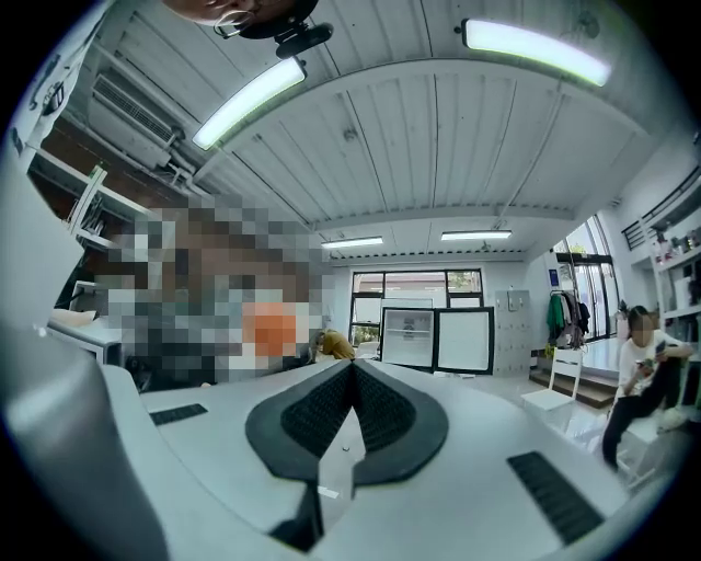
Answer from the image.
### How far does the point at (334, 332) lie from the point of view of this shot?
261.9cm

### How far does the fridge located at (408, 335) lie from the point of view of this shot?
136.6cm

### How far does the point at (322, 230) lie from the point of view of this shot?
292.4cm

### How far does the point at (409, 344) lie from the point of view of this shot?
134.6cm

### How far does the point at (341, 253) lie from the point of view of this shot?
442.4cm

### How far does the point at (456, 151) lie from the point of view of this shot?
136.0cm

